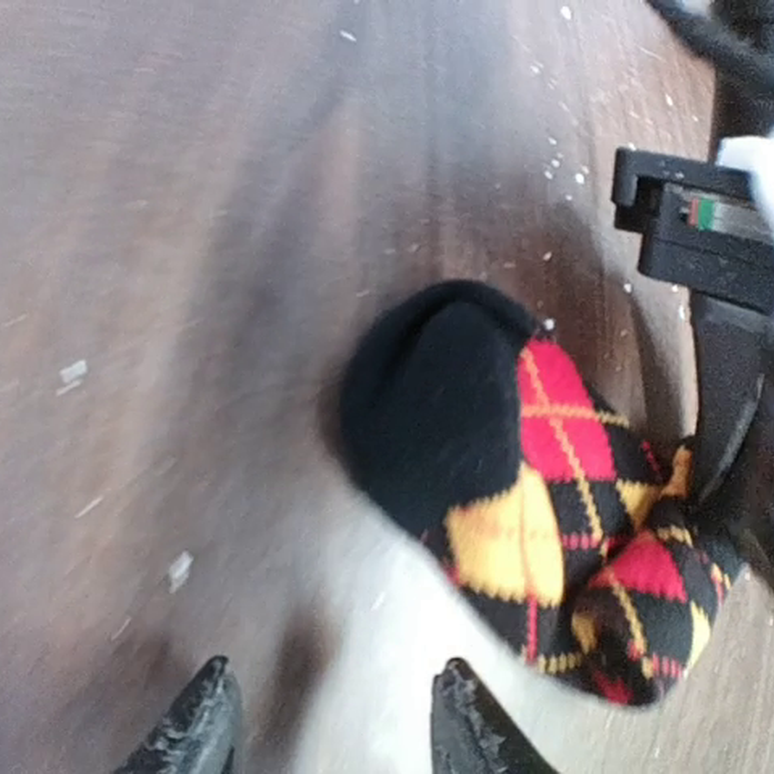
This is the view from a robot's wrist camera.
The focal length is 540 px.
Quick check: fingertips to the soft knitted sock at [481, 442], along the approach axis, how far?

I'd say 4.4 centimeters.

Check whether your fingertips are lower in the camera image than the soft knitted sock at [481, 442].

Yes.

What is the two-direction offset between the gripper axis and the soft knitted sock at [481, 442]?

Roughly 3.3 centimeters right and 2.8 centimeters up.

